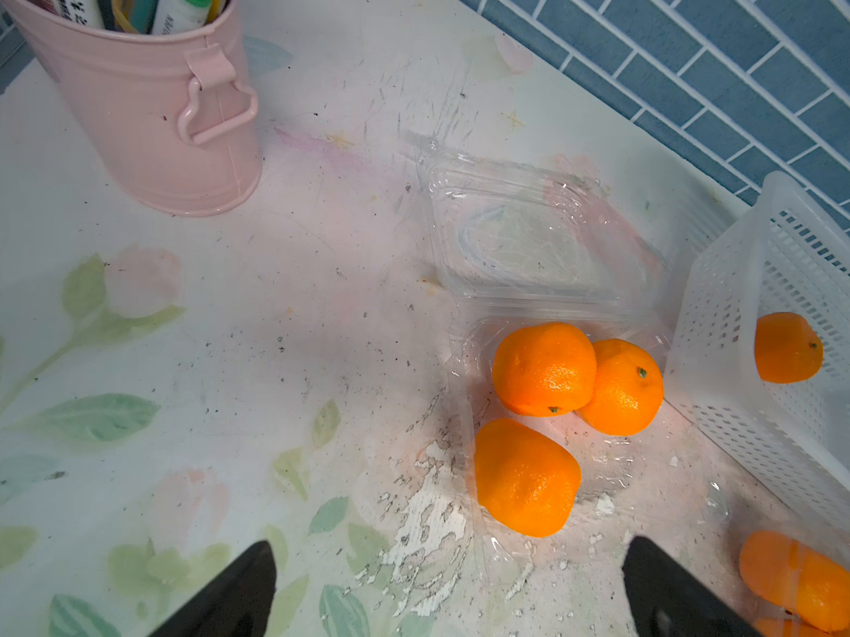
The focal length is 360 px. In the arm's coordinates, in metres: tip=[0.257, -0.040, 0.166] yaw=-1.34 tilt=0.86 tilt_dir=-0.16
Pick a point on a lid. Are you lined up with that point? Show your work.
Lid: pixel (530, 240)
Going straight down, the gripper lands at: (352, 495)
Error right in the picture ≈ 0.156 m
Error up in the picture ≈ 0.214 m
Picture right, in the arm's axes = (cos(yaw), sin(yaw)) = (cos(-1.34), sin(-1.34)) = (0.229, -0.973)
Picture up, in the arm's axes = (-sin(yaw), cos(yaw)) = (0.973, 0.229)
Move = error right × picture right + error up × picture up = 0.156 × (0.229, -0.973) + 0.214 × (0.973, 0.229) = (0.244, -0.103) m
New position = tip + move = (0.257, -0.040) + (0.244, -0.103) = (0.501, -0.143) m
Length of the move = √(0.244² + (-0.103)²) = 0.265 m
Lined up (within 0.02 m)? 0.265 ≥ 0.02, so no
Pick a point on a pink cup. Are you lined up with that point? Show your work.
Pink cup: pixel (159, 94)
Going straight down, the gripper lands at: (352, 495)
Error right in the picture ≈ -0.115 m
Error up in the picture ≈ 0.173 m
Picture right, in the arm's axes = (cos(yaw), sin(yaw)) = (cos(-1.34), sin(-1.34)) = (0.229, -0.973)
Picture up, in the arm's axes = (-sin(yaw), cos(yaw)) = (0.973, 0.229)
Move = error right × picture right + error up × picture up = -0.115 × (0.229, -0.973) + 0.173 × (0.973, 0.229) = (0.142, 0.152) m
New position = tip + move = (0.257, -0.040) + (0.142, 0.152) = (0.399, 0.112) m
Length of the move = √(0.142² + 0.152²) = 0.208 m
Lined up (within 0.02 m)? 0.208 ≥ 0.02, so no
